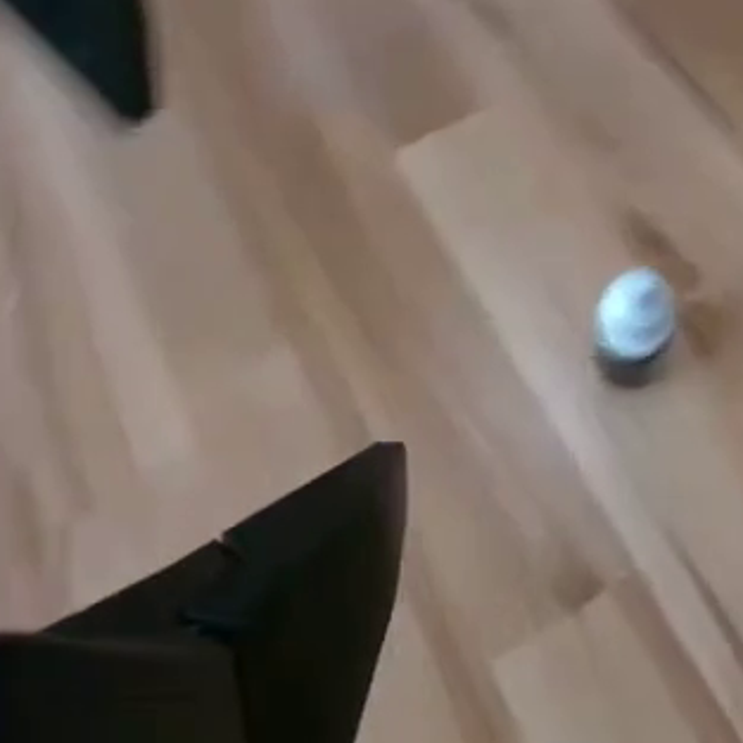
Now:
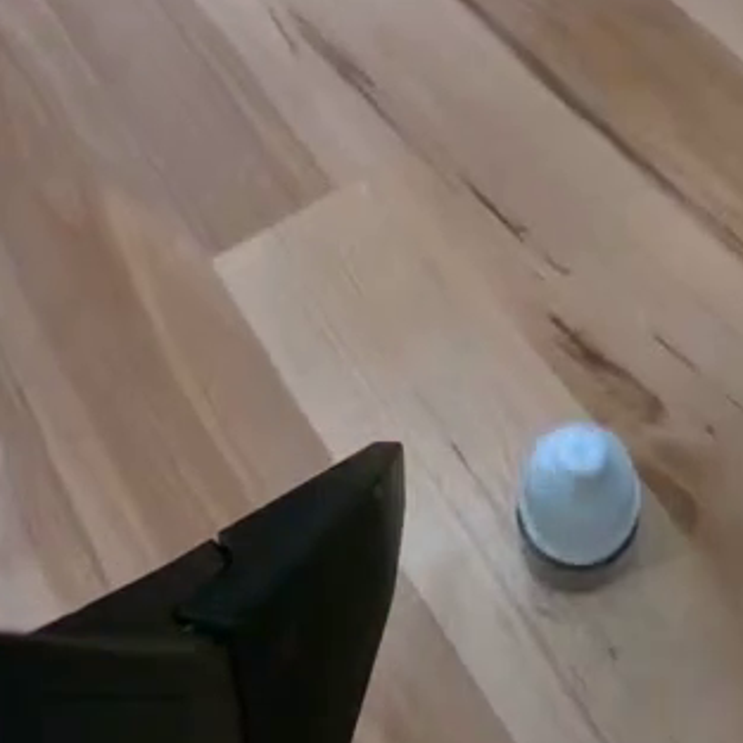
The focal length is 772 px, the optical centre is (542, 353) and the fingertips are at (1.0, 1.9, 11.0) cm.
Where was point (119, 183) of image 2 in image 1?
[328, 97]
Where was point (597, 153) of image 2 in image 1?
[668, 91]
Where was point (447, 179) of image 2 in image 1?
[562, 104]
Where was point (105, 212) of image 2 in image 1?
[316, 120]
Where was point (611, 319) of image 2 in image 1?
[669, 211]
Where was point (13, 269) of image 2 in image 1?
[258, 155]
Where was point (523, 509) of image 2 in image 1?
[602, 323]
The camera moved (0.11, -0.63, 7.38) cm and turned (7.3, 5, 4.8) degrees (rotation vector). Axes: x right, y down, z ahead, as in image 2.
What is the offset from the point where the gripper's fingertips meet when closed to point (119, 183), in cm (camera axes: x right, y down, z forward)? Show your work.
Same point in image 1: (328, 97)
Lens distortion: small
Without the rotation = (328, 97) rotated by (-7.3, -5, -4.8) degrees = (245, 218)
Parallax in x = 245 - 119 = 126 px
Pixels from centre = 245 - 542 = -297 px
Depth = (focal length * move right - pixels from centre * move ahead) / parallax = (772 * 0.11 - (-297) * 7.38) / 126 = (84.92 - (-2191.86)) / 126 = 2276.78 / 126 = 18.1 cm
Right of the camera = (x - centre x) * depth / focal length = (119 - 542) * 18.1 / 772 = -9.9 cm
Down from the camera = (y - centre y) * depth / focal length = (183 - 353) * 18.1 / 772 = -4.0 cm
Offset = (right, down, depth) - fingertips = (-9.9, -4.0, 18.1) - (1.0, 1.9, 11.0) = (-10.9, -5.9, 7.1) cm
Between the fingers? no
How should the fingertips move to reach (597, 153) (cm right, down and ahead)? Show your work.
Same point in image 1: (668, 91)
Lens distortion: small
Without the rotation = (668, 91) rotated by (-7.3, -5, -4.8) degrees = (579, 192)
Parallax in y = 192 - 153 = 39 px
Pixels from centre = 192 - 353 = -161 px
Depth = (focal length * move down - pixels from centre * move ahead) / parallax = (772 * (-0.63) - (-161) * 7.38) / 39 = (-486.36 - (-1188.18)) / 39 = 701.82 / 39 = 18.0 cm
Right of the camera = (x - centre x) * depth / focal length = (597 - 542) * 18.0 / 772 = 1.3 cm
Down from the camera = (y - centre y) * depth / focal length = (153 - 353) * 18.0 / 772 = -4.7 cm
Offset = (right, down, depth) - fingertips = (1.3, -4.7, 18.0) - (1.0, 1.9, 11.0) = (0.3, -6.6, 7.0) cm
Between the fingers? no
